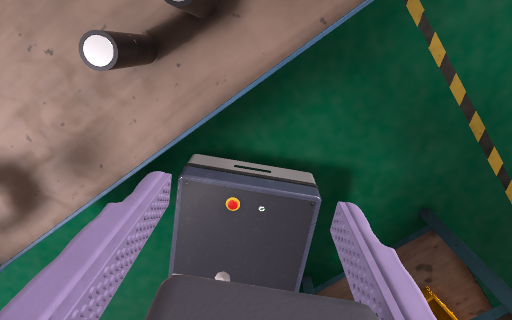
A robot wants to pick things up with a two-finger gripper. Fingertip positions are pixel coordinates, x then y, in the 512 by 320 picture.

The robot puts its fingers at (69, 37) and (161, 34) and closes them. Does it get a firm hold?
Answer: Yes

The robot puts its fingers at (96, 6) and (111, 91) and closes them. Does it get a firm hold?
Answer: Yes

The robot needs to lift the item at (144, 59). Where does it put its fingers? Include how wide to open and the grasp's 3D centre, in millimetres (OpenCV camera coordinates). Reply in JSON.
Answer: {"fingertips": [[112, 14], [122, 83]], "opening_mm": 46, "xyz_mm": [-99, -78, 242]}

